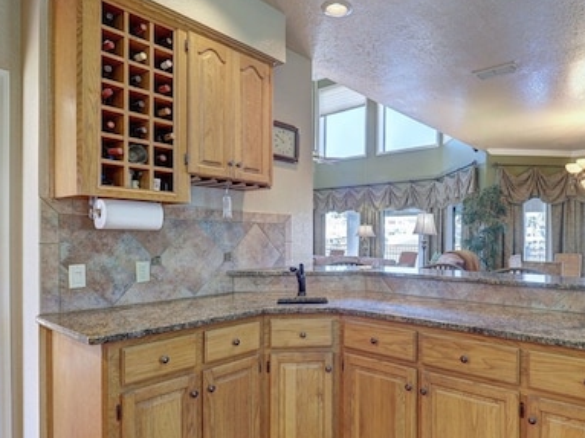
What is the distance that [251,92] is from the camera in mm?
2612

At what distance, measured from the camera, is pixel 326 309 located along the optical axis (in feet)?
7.42

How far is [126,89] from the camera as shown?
213 cm

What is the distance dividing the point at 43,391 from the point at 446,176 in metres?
7.08

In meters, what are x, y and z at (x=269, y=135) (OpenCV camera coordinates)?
(-0.12, -0.50, 2.68)

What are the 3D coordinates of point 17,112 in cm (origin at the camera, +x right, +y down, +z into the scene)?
(-132, -51, 231)

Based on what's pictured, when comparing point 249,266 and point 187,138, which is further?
point 249,266

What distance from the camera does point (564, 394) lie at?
146 centimetres

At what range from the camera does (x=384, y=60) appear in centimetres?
343

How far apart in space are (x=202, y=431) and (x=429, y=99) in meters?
3.73

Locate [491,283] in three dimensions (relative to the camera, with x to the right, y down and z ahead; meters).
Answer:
(1.09, 0.35, 2.20)

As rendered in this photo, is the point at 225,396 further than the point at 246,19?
No

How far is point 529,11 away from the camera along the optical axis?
2545 millimetres

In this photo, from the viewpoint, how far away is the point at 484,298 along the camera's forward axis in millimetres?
2225

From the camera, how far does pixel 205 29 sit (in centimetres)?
242

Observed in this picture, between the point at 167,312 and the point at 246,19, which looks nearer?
the point at 167,312

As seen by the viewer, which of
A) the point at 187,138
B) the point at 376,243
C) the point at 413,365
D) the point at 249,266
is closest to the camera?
the point at 413,365

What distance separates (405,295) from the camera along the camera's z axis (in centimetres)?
260

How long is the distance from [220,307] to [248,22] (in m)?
1.64

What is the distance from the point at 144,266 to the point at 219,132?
33.2 inches

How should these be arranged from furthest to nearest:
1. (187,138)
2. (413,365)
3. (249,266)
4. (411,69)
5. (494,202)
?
1. (494,202)
2. (411,69)
3. (249,266)
4. (187,138)
5. (413,365)

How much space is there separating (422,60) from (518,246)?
169 inches

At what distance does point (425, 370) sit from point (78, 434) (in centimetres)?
152
